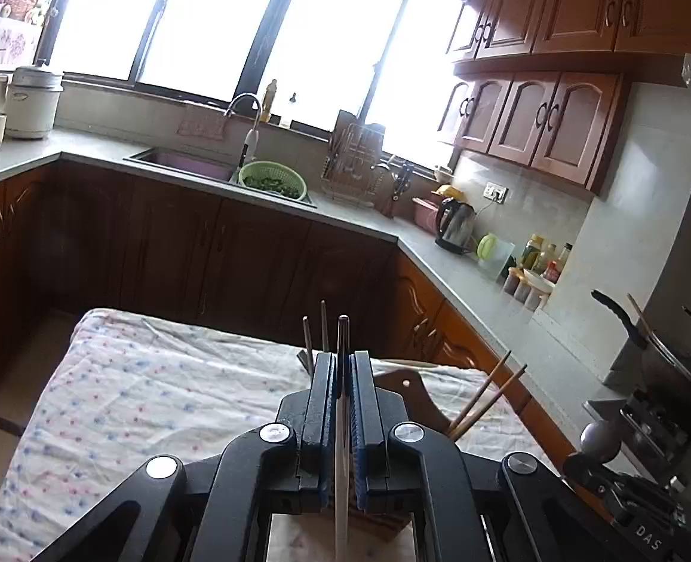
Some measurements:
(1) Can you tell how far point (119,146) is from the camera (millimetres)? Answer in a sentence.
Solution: Relative to the camera, point (119,146) sits at a depth of 1350 millimetres.
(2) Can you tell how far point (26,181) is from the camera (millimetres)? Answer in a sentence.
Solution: Relative to the camera, point (26,181) sits at a depth of 852 millimetres.
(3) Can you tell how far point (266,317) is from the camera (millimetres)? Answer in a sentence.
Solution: Relative to the camera, point (266,317) sits at a depth of 1539 millimetres.
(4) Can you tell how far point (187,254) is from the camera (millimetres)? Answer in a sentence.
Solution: Relative to the camera, point (187,254) sits at a depth of 1341 millimetres.
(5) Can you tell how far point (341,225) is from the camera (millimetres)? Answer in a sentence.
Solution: Relative to the camera, point (341,225) sits at a depth of 1418 millimetres.
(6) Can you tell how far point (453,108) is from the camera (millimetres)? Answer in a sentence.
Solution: Relative to the camera, point (453,108) sits at a depth of 1771 millimetres.
